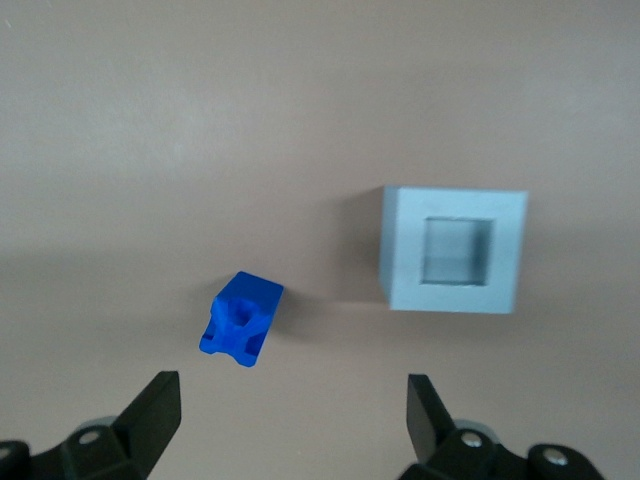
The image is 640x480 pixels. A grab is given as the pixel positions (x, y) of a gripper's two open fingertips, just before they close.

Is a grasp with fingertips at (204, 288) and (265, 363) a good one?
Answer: Yes

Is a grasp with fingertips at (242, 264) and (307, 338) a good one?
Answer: No

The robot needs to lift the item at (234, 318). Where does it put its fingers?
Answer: [[201, 308], [280, 336]]

